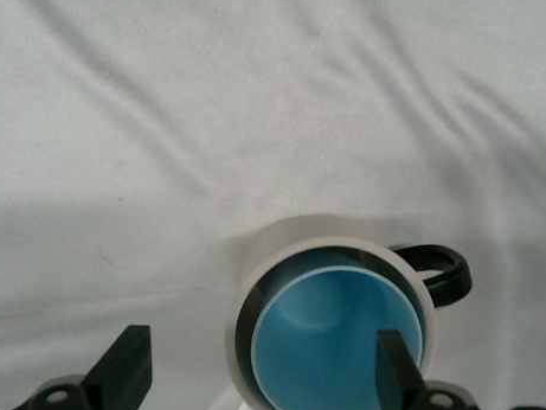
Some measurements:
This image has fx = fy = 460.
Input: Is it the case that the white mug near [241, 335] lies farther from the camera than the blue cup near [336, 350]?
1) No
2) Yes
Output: 1
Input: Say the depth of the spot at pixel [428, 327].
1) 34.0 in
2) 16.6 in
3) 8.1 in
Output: 3
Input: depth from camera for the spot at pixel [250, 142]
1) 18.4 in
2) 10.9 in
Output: 2
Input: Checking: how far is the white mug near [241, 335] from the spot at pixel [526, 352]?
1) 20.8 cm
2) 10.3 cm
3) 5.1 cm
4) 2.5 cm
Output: 1
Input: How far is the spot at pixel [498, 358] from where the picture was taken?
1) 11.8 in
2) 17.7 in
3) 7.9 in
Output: 1
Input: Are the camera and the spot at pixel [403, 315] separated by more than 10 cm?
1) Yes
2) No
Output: 1
